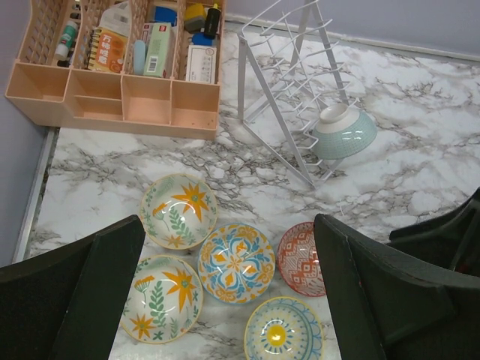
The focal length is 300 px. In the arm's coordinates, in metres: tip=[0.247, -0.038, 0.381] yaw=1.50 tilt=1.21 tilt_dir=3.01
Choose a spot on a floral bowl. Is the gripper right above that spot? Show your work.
Floral bowl: at (163, 303)
Spot straight below the gripper: (205, 264)
Offset right in the image ≈ -0.061 m
Offset up in the image ≈ -0.057 m
Image right, in the arm's axes = (cos(yaw), sin(yaw)) = (cos(1.50), sin(1.50)) = (0.071, 0.997)
Image up, in the arm's axes = (-sin(yaw), cos(yaw)) = (-0.997, 0.071)
Move = offset right × image right + offset up × image up = -0.061 × (0.071, 0.997) + (-0.057) × (-0.997, 0.071) = (0.052, -0.065) m
New position = tip + move = (0.247, -0.038) + (0.052, -0.065) = (0.299, -0.103) m
Length of the move = √(0.052² + (-0.065)²) = 0.083 m
Lined up (within 0.02 m)? 0.083 ≥ 0.02, so no
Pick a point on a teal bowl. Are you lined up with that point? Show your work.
Teal bowl: at (346, 130)
Spot straight below the gripper: (205, 264)
Offset right in the image ≈ 0.213 m
Offset up in the image ≈ 0.200 m
Image right, in the arm's axes = (cos(yaw), sin(yaw)) = (cos(1.50), sin(1.50)) = (0.071, 0.997)
Image up, in the arm's axes = (-sin(yaw), cos(yaw)) = (-0.997, 0.071)
Move = offset right × image right + offset up × image up = 0.213 × (0.071, 0.997) + 0.200 × (-0.997, 0.071) = (-0.184, 0.227) m
New position = tip + move = (0.247, -0.038) + (-0.184, 0.227) = (0.063, 0.189) m
Length of the move = √((-0.184)² + 0.227²) = 0.292 m
Lined up (within 0.02 m)? 0.292 ≥ 0.02, so no
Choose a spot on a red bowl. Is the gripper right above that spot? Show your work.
Red bowl: at (298, 265)
Spot straight below the gripper: (205, 264)
Offset right in the image ≈ 0.162 m
Offset up in the image ≈ -0.001 m
Image right, in the arm's axes = (cos(yaw), sin(yaw)) = (cos(1.50), sin(1.50)) = (0.071, 0.997)
Image up, in the arm's axes = (-sin(yaw), cos(yaw)) = (-0.997, 0.071)
Move = offset right × image right + offset up × image up = 0.162 × (0.071, 0.997) + (-0.001) × (-0.997, 0.071) = (0.012, 0.161) m
New position = tip + move = (0.247, -0.038) + (0.012, 0.161) = (0.259, 0.123) m
Length of the move = √(0.012² + 0.161²) = 0.161 m
Lined up (within 0.02 m)? 0.161 ≥ 0.02, so no
